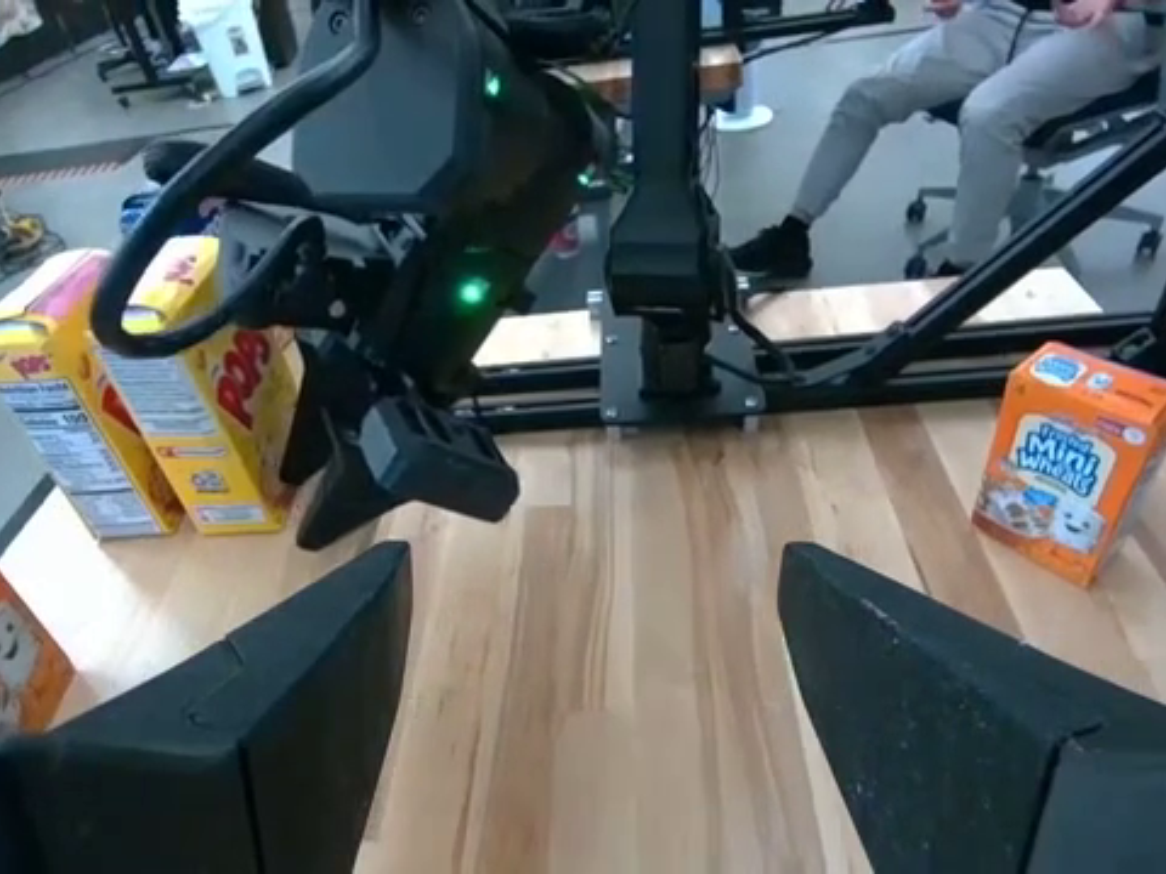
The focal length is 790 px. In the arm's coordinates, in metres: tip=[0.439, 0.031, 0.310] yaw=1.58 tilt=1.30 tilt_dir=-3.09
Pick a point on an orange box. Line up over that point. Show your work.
Orange box: pixel (1094, 413)
Spot straight below the gripper: below the image
Offset right in the image ≈ 0.251 m
Offset up in the image ≈ 0.261 m
Image right, in the arm's axes = (cos(yaw), sin(yaw)) = (cos(1.58), sin(1.58)) = (-0.009, 1.000)
Image up, in the arm's axes = (-sin(yaw), cos(yaw)) = (-1.000, -0.009)
Move = offset right * image right + offset up * image up = 0.251 * (-0.009, 1.000) + 0.261 * (-1.000, -0.009) = (-0.263, 0.249) m
Goal = tip + move = (0.439, 0.031) + (-0.263, 0.249) = (0.176, 0.280) m
Distance to move = sqrt((-0.263)^2 + 0.249^2) = 0.362 m
Lined up already (within 0.02 m)? 0.362 >= 0.02, so no
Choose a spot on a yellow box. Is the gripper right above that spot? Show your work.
Yellow box: pixel (30, 341)
Spot straight below the gripper: below the image
Offset right in the image ≈ -0.227 m
Offset up in the image ≈ 0.208 m
Image right, in the arm's axes = (cos(yaw), sin(yaw)) = (cos(1.58), sin(1.58)) = (-0.009, 1.000)
Image up, in the arm's axes = (-sin(yaw), cos(yaw)) = (-1.000, -0.009)
Move = offset right * image right + offset up * image up = -0.227 * (-0.009, 1.000) + 0.208 * (-1.000, -0.009) = (-0.206, -0.229) m
Goal = tip + move = (0.439, 0.031) + (-0.206, -0.229) = (0.233, -0.198) m
Distance to move = sqrt((-0.206)^2 + (-0.229)^2) = 0.308 m
Lined up (within 0.02 m)? 0.308 >= 0.02, so no
